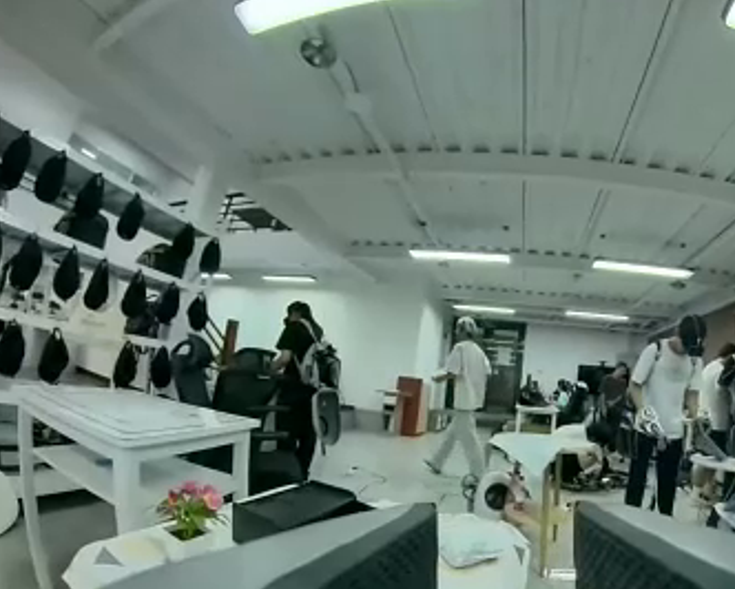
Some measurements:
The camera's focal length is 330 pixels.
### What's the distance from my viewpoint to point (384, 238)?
Roughly 493.5 cm.

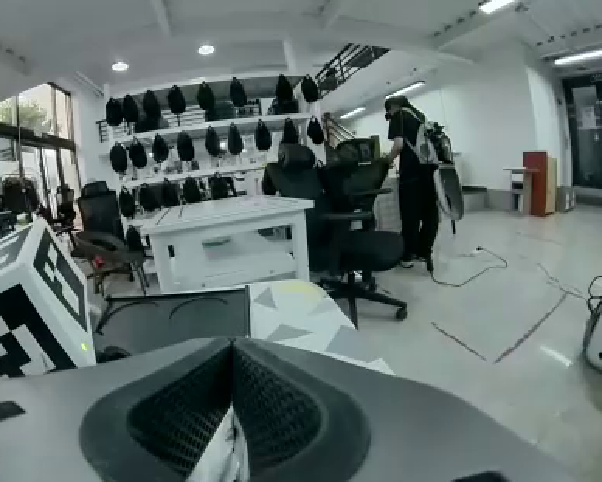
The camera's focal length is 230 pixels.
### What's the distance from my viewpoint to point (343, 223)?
Roughly 118.0 cm.

